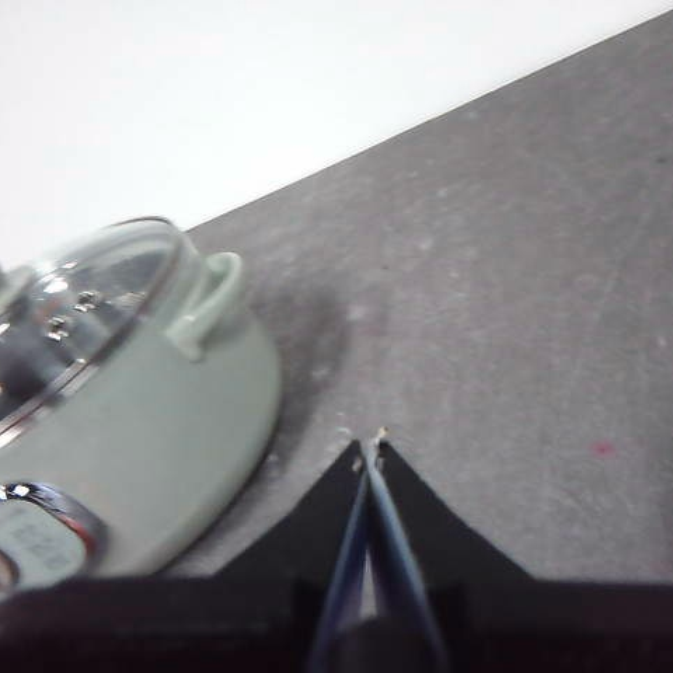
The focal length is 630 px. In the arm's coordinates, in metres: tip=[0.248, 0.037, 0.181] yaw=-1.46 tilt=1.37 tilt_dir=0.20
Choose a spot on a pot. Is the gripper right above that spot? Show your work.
Pot: at (121, 422)
Going straight down, the gripper lands: below the picture
Gap right in the picture ≈ -0.165 m
Gap up in the picture ≈ 0.148 m
Picture right, in the arm's axes = (cos(yaw), sin(yaw)) = (cos(-1.46), sin(-1.46)) = (0.111, -0.994)
Picture up, in the arm's axes = (-sin(yaw), cos(yaw)) = (0.994, 0.111)
Move = gap right × picture right + gap up × picture up = -0.165 × (0.111, -0.994) + 0.148 × (0.994, 0.111) = (0.129, 0.180) m
Goal = tip + move = (0.248, 0.037) + (0.129, 0.180) = (0.377, 0.217) m
Length of the move = √(0.129² + 0.180²) = 0.221 m
Lined up (within 0.02 m)? 0.221 ≥ 0.02, so no
